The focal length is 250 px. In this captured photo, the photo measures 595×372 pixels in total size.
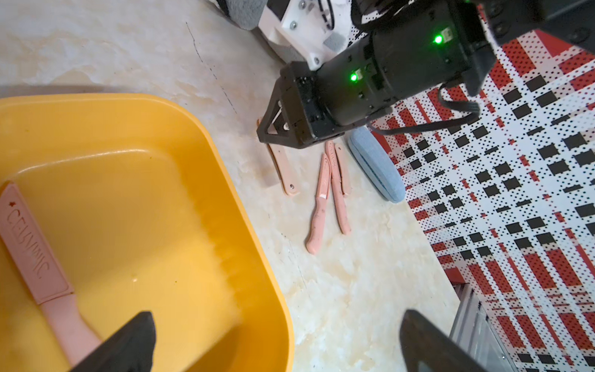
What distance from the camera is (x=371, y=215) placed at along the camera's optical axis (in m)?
0.466

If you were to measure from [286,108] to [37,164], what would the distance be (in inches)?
8.04

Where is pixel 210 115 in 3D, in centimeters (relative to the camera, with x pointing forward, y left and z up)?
(31.1, 11.1, 8.3)

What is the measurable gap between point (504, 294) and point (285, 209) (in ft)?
1.781

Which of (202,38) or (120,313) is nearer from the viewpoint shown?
(120,313)

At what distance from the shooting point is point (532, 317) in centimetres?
56.4

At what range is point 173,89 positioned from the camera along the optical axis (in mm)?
289

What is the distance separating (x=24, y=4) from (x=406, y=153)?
66.7 centimetres

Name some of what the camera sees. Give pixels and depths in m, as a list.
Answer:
- yellow box (74, 104): 0.167 m

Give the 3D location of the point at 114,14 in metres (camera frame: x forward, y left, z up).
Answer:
(0.272, 0.213, 0.187)

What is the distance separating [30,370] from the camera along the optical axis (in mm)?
146

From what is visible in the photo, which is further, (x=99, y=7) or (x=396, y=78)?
(x=99, y=7)

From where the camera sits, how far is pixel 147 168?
0.237 metres

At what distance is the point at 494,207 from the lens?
1.821ft

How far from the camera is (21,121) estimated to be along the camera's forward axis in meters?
0.149

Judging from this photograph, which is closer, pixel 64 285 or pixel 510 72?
pixel 64 285

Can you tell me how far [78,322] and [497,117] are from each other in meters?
0.666

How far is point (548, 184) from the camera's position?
19.56 inches
